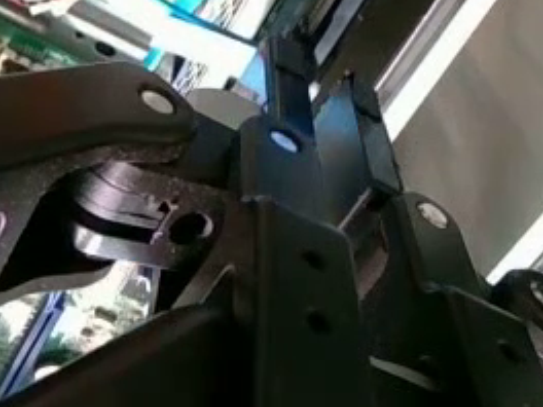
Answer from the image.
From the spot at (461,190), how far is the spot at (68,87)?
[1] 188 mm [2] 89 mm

1

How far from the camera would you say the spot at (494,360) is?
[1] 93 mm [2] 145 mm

1

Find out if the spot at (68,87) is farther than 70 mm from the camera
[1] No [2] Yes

2

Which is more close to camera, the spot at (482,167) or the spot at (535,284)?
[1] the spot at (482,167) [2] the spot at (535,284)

2

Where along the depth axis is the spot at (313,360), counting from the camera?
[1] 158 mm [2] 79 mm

2

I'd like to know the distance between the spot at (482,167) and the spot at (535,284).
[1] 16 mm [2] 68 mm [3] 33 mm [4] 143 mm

4

